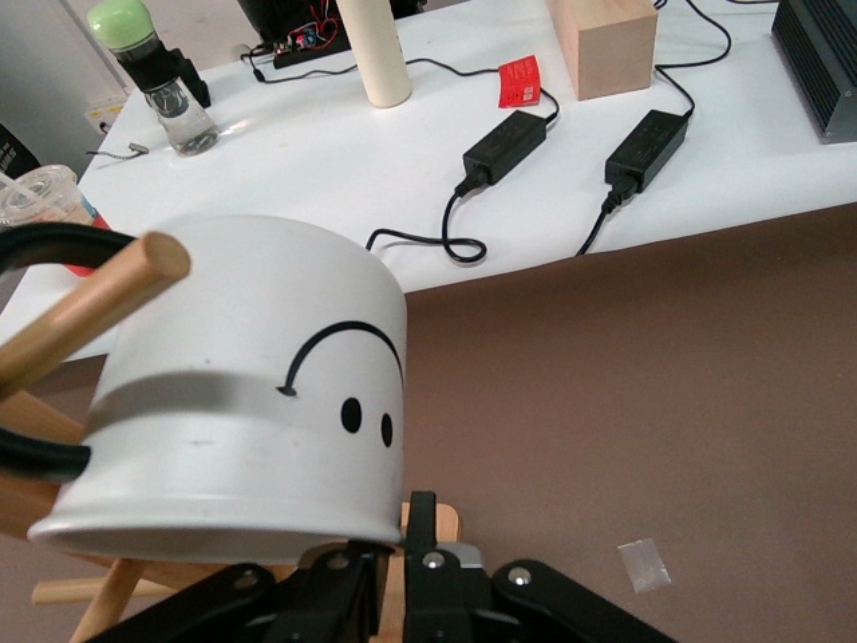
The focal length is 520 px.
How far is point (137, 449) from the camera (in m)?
0.104
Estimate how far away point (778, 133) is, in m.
0.570
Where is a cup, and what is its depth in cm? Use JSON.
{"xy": [245, 436], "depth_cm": 10.8}
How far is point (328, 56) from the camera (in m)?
0.914
